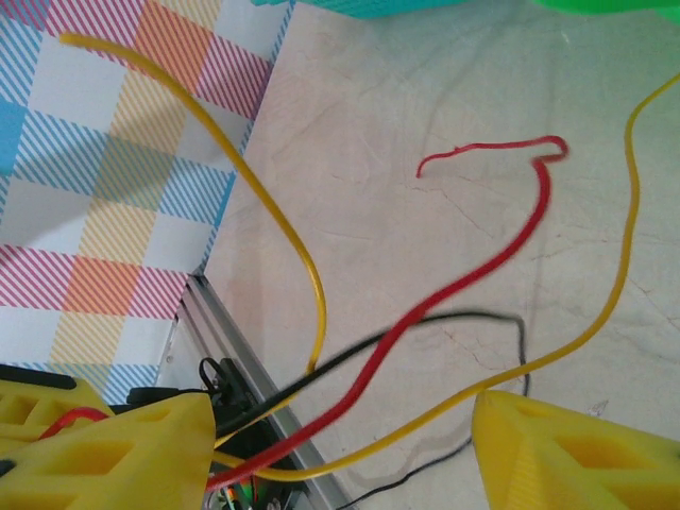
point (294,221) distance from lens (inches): 17.5
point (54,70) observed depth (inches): 19.2
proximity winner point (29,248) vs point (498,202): point (498,202)
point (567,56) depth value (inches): 9.4
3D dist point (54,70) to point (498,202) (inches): 20.6
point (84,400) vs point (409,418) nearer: point (84,400)
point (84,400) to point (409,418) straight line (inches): 8.0
